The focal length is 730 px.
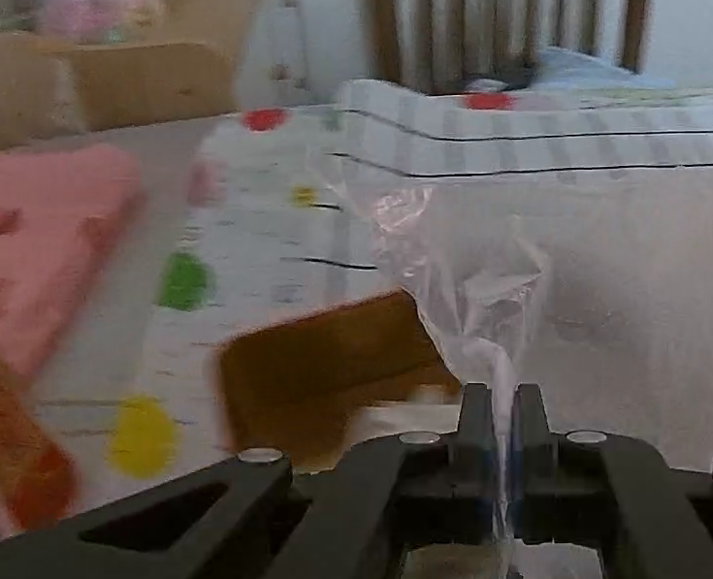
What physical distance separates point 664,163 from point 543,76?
598 millimetres

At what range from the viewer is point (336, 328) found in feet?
1.122

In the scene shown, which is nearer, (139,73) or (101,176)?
(101,176)

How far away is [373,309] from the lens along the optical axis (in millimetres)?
341

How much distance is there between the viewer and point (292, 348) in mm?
342

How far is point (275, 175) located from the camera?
1.768ft

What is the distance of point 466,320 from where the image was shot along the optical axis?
0.512ft

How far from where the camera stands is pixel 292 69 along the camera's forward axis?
3.497 feet

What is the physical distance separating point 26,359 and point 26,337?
0.015 meters

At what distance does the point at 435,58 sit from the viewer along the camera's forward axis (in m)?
1.202

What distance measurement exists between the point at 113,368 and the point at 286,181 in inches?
7.77

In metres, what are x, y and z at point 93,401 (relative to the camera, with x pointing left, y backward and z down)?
(0.152, -0.394, 0.064)

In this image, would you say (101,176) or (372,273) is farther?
(101,176)

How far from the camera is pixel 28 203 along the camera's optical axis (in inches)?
20.13

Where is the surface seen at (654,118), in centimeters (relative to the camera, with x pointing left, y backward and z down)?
(-24.2, -54.9, -14.0)

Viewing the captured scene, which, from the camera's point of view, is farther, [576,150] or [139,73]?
[139,73]

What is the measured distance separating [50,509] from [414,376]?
0.655 ft

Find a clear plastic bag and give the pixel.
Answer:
(469,281)
